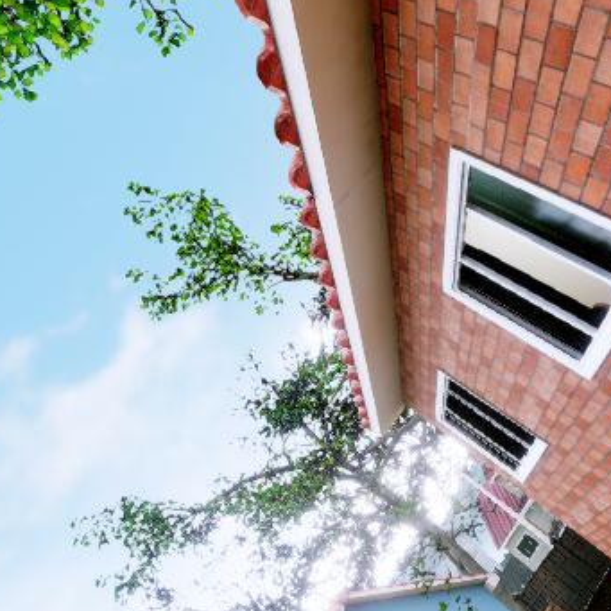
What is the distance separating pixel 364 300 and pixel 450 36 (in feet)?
10.3

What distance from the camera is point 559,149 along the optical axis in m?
3.14

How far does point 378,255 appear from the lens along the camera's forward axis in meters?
5.44

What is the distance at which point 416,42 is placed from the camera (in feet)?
10.5

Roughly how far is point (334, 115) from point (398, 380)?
5.68 metres

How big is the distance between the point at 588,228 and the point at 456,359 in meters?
3.09

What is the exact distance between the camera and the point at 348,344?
699cm

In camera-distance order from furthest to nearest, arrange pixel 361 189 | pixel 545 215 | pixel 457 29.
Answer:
pixel 361 189
pixel 545 215
pixel 457 29

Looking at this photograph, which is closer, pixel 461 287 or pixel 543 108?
pixel 543 108

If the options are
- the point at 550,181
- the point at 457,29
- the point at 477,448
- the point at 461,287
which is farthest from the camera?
the point at 477,448

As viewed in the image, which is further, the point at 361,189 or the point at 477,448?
the point at 477,448

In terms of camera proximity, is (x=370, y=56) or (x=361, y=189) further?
(x=361, y=189)

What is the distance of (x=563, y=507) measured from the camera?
811 cm

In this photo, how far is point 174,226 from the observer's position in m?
14.4

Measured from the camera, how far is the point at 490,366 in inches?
243

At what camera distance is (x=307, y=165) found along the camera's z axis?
3.99 metres

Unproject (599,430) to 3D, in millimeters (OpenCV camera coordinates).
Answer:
(2698, 1090, 5592)

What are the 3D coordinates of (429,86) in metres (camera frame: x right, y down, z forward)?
(0.77, -1.38, 3.43)

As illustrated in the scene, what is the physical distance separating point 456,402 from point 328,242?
4431 millimetres

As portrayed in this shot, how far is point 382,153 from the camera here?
171 inches

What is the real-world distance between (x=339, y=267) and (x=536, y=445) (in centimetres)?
356

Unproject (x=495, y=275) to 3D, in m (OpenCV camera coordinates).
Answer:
(1.55, -0.29, 4.73)

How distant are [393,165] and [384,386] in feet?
14.3
